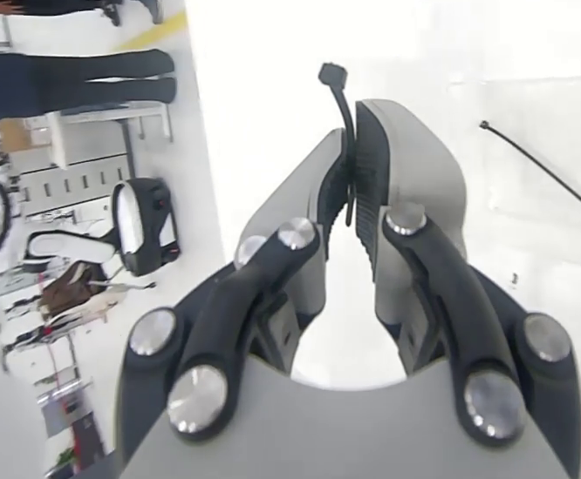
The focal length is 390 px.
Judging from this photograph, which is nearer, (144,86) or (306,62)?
(306,62)

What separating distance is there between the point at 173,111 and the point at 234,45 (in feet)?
8.364

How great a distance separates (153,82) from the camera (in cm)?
249.2

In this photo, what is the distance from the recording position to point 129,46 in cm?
316.9

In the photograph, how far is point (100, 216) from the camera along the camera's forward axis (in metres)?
4.074

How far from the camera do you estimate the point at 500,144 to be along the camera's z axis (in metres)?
0.225

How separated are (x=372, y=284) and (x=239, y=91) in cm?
28.5

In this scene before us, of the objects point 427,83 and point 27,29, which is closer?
point 427,83

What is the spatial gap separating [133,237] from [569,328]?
325.4 cm

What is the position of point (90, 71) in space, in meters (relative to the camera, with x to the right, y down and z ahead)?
(-1.162, -0.987, 2.271)

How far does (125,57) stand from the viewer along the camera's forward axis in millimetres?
2340

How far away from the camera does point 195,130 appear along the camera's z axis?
2.550 m

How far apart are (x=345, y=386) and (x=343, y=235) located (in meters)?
0.176

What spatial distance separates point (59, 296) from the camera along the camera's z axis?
4323 millimetres

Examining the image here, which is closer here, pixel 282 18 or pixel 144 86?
pixel 282 18

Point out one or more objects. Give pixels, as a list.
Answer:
- clear sheet (536, 106)

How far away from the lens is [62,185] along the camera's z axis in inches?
147.27

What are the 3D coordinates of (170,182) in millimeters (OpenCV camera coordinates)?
(-929, -486, 3237)
